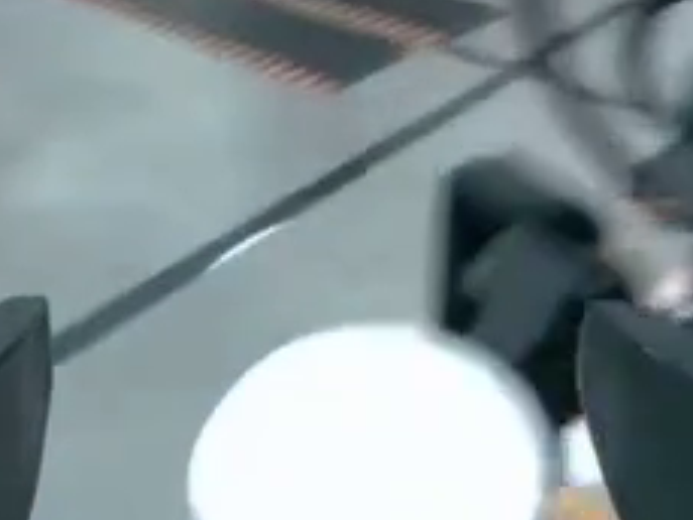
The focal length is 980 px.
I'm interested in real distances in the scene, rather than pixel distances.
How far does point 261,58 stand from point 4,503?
299.9 cm

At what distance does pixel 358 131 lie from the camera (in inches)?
104.73

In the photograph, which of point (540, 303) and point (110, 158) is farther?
point (110, 158)

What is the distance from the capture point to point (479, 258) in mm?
238

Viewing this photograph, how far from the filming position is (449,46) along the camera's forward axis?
316.0 centimetres

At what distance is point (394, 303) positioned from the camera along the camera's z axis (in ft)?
6.78

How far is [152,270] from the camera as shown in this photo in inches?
82.38

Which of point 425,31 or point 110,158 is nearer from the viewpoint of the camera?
point 110,158

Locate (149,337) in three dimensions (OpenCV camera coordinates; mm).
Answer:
(-390, 150, 1916)

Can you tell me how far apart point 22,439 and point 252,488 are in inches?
2.01

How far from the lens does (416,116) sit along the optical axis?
2746mm

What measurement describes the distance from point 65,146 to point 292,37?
966mm

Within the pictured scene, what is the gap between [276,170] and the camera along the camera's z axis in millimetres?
2468

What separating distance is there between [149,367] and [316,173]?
2.650ft

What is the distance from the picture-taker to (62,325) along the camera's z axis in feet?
6.28

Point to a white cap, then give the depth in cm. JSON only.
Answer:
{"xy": [370, 494], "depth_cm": 13.7}

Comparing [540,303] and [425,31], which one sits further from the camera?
[425,31]

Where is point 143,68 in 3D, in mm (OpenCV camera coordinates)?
(-619, -584, 2895)
